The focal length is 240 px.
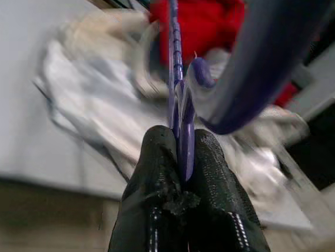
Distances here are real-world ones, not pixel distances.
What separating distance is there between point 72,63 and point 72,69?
0.047ft

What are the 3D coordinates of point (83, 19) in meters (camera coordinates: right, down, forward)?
(-0.150, -0.190, 0.421)

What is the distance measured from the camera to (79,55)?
332mm

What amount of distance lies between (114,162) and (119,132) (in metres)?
0.031

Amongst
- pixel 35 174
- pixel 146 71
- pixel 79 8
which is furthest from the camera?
pixel 79 8

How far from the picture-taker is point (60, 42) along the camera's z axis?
326mm

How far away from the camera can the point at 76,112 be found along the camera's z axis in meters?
0.251

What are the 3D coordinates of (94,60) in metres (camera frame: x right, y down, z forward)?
(-0.107, -0.095, 0.343)

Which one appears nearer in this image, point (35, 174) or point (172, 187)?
point (172, 187)

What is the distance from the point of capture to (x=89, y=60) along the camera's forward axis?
0.337m

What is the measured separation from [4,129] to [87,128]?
77mm

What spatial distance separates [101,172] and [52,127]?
0.202 feet

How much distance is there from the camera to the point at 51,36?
12.69 inches

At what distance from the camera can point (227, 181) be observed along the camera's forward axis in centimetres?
6.3

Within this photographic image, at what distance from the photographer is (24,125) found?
0.657 ft

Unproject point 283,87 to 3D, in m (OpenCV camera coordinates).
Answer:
(0.026, -0.009, 0.055)

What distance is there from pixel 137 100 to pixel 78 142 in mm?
87

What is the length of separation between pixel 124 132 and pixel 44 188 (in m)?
0.093

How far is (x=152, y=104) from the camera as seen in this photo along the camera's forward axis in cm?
28.3

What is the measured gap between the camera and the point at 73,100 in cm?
26.1

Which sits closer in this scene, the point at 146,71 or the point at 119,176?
the point at 119,176

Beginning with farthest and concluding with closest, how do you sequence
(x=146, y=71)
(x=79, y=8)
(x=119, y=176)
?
(x=79, y=8) → (x=146, y=71) → (x=119, y=176)

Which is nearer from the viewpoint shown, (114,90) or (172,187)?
(172,187)
